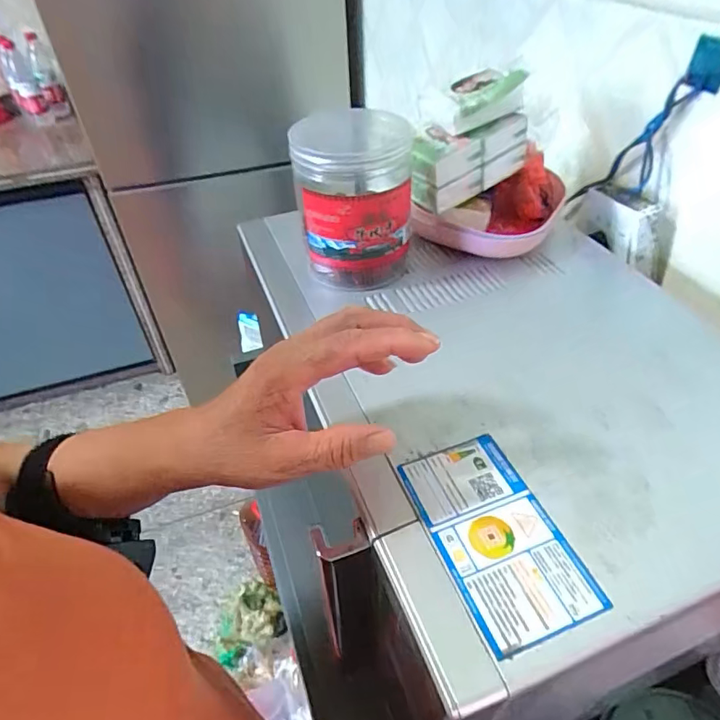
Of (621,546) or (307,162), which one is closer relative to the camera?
(621,546)

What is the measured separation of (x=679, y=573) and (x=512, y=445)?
107 millimetres

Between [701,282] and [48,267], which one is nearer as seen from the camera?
[701,282]

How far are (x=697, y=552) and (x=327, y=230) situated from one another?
32.8 cm

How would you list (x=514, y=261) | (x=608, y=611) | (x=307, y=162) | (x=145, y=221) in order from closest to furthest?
1. (x=608, y=611)
2. (x=307, y=162)
3. (x=514, y=261)
4. (x=145, y=221)

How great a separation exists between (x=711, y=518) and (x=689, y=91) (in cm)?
37.7

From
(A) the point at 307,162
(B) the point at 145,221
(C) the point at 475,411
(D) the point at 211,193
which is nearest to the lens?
(C) the point at 475,411

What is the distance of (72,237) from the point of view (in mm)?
1464

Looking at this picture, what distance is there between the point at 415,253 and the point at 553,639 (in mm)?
345

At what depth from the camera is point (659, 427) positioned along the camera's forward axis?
0.329 meters

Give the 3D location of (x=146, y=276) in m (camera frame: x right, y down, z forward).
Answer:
(-0.608, -0.239, 1.445)

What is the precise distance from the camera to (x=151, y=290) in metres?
1.482

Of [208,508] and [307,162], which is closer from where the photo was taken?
[307,162]

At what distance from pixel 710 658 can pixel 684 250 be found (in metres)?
0.362

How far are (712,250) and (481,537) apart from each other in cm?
39.7

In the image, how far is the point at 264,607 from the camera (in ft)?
3.942

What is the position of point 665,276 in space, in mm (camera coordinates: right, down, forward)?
(318, -87, 527)

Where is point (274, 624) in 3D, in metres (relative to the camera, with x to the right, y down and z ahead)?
(-0.195, 0.607, 1.161)

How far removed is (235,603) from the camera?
3.912 feet

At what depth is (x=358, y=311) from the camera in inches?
10.45

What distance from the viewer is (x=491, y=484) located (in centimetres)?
30.4

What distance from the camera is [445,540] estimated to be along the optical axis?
0.917ft

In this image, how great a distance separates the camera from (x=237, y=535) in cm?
140.3
